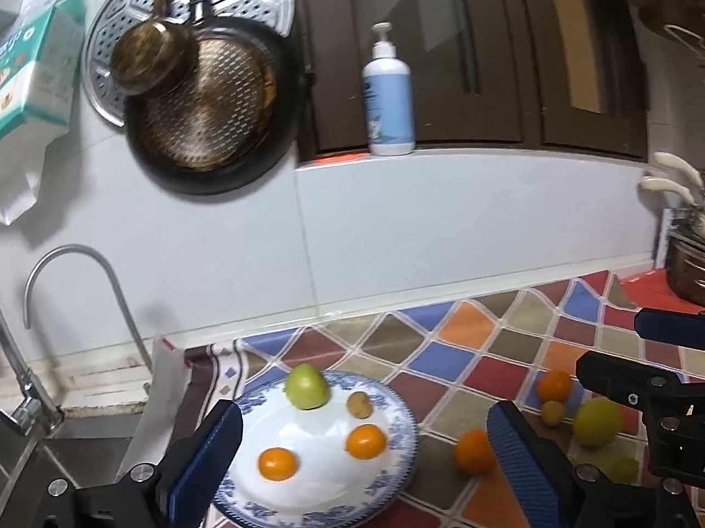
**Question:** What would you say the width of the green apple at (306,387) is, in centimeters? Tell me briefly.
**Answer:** Around 4.6 centimeters across.

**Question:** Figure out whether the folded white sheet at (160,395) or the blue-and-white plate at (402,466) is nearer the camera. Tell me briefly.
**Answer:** The blue-and-white plate is in front.

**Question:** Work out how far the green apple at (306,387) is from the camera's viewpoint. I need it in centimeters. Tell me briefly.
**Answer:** It's roughly 34.5 centimeters from the lens.

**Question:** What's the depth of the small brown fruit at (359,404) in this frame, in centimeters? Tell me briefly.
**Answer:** It's roughly 33.7 centimeters from the lens.

